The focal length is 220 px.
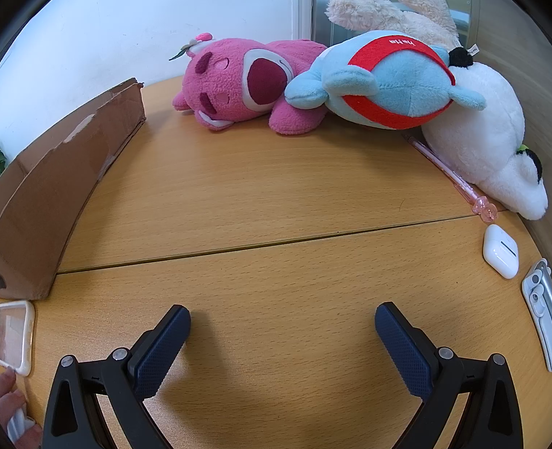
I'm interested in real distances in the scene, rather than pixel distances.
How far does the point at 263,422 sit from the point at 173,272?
9.7 centimetres

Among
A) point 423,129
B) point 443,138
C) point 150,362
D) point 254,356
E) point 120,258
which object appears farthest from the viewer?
point 423,129

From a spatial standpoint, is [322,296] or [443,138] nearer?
[322,296]

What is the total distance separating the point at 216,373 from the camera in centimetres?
8.6

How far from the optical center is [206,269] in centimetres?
12.4

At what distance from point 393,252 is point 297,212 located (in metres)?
0.07

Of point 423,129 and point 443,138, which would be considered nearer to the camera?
point 443,138

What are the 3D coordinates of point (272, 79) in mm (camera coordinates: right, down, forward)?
(-4, -143, 187)

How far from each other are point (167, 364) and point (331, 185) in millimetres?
155

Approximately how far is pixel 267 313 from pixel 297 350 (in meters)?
0.02

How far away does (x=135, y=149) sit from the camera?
0.759 feet

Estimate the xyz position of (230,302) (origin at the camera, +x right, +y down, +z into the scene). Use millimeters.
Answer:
(-24, 41, 110)

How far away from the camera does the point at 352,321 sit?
0.328 feet

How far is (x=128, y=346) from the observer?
9.2 centimetres

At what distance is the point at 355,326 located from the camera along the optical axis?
98 mm

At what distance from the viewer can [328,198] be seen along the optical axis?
156 mm

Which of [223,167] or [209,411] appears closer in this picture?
[209,411]

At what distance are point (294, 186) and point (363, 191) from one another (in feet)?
0.17

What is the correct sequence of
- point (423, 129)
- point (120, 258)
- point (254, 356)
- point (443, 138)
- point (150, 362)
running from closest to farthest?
point (150, 362), point (254, 356), point (120, 258), point (443, 138), point (423, 129)

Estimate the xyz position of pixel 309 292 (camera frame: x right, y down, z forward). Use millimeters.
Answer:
(18, 35, 112)

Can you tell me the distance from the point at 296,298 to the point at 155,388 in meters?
0.08

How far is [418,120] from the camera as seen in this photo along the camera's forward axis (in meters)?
0.14

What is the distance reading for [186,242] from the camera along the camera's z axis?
0.449 feet
